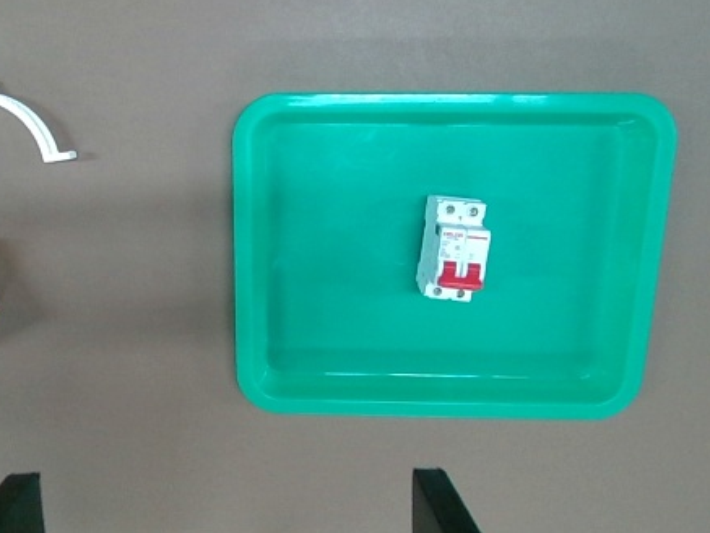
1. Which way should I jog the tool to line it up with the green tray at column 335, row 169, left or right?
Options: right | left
right
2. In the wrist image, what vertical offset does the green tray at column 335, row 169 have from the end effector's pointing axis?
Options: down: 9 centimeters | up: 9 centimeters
up: 9 centimeters
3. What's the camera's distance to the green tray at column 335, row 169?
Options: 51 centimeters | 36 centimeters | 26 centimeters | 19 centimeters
51 centimeters
